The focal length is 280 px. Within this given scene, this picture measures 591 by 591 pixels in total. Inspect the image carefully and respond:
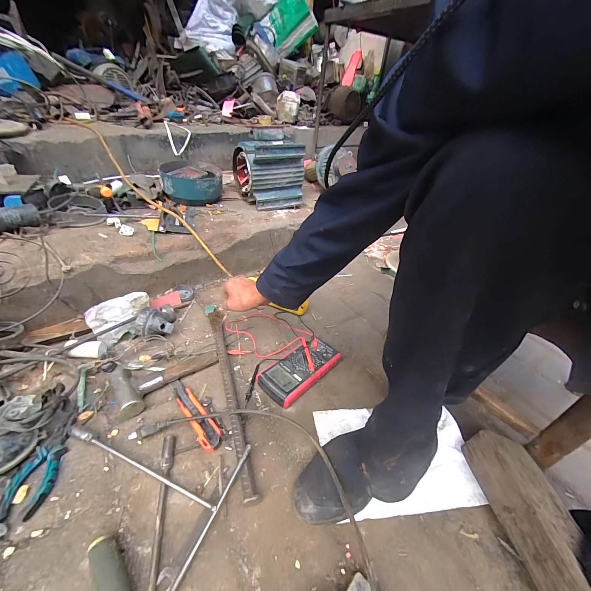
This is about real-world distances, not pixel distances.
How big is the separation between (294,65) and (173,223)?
1467mm

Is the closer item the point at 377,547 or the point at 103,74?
the point at 377,547

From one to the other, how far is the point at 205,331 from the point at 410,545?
566mm

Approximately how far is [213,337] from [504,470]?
60.4cm

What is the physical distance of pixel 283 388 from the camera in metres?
0.552

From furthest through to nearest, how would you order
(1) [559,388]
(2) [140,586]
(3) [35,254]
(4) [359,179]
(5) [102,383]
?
(1) [559,388], (3) [35,254], (5) [102,383], (2) [140,586], (4) [359,179]

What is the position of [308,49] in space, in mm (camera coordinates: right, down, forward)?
(78, -1512, 1737)

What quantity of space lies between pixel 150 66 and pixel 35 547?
8.969 feet

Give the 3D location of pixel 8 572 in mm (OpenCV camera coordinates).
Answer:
(-351, 338, 345)

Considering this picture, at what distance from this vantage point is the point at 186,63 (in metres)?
1.520

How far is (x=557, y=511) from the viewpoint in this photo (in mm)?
395

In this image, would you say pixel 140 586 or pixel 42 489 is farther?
pixel 42 489

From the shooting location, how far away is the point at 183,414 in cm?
52.3

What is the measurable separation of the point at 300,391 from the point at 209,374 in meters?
0.200

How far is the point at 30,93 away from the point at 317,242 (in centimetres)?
135.9

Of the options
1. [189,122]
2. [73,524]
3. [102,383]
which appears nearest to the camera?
[73,524]

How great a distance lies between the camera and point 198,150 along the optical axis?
1.204 metres

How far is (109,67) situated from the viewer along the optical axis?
143.1 cm

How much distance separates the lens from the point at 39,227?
27.44 inches

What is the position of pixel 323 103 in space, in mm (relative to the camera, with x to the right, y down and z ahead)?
(166, -1152, 1695)

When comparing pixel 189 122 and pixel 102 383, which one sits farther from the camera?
pixel 189 122

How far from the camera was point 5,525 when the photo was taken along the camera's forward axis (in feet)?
1.230

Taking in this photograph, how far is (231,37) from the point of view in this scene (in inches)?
68.88
